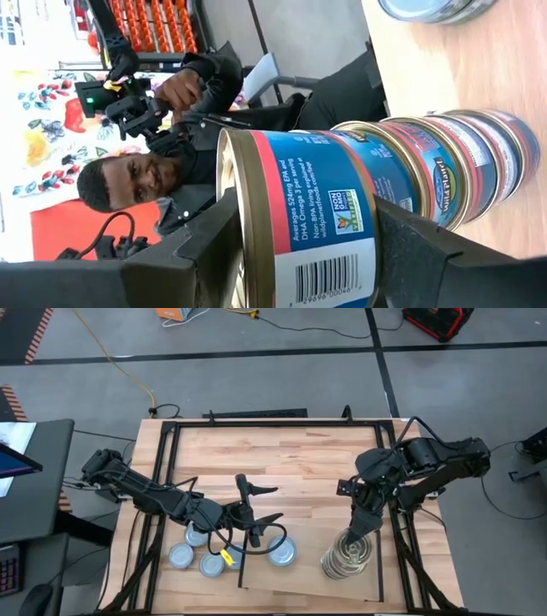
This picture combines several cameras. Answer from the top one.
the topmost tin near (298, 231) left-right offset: 0.4 cm to the left
